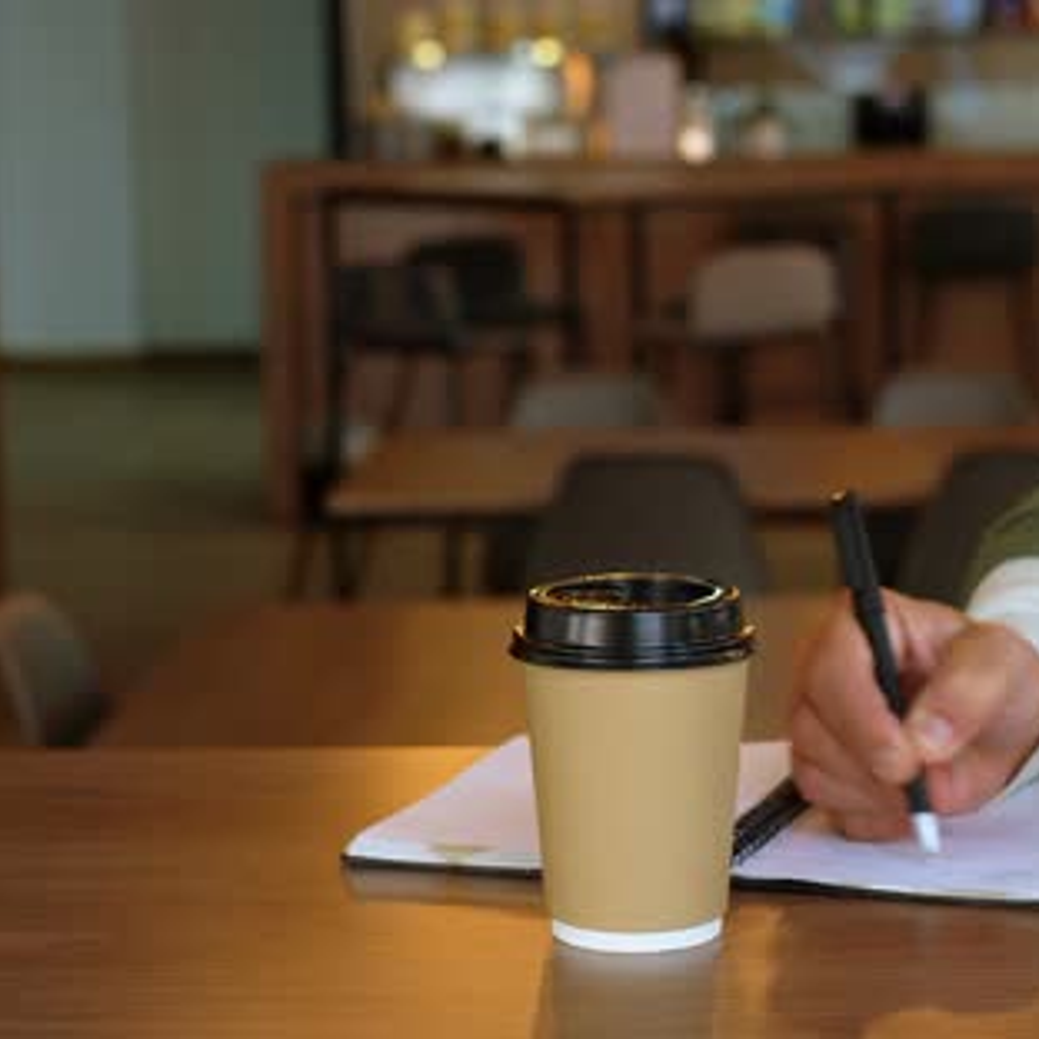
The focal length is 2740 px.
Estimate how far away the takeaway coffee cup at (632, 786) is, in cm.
101.7
